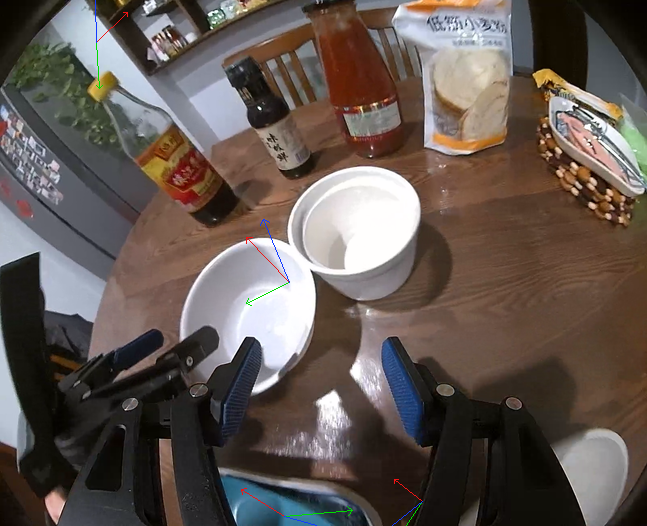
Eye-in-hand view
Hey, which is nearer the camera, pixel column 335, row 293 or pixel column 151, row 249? pixel column 335, row 293
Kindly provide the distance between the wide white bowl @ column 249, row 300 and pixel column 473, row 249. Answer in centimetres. 19.4
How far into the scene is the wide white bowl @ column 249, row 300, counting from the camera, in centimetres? 21.2
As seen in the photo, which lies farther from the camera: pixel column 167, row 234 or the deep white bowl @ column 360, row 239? pixel column 167, row 234
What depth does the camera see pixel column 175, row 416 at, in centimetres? 5.9
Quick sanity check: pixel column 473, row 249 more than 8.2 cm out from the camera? yep
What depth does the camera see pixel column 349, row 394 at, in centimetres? 15.9
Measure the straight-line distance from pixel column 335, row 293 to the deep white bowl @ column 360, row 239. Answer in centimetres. 4.8
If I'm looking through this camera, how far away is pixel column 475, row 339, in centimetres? 14.5
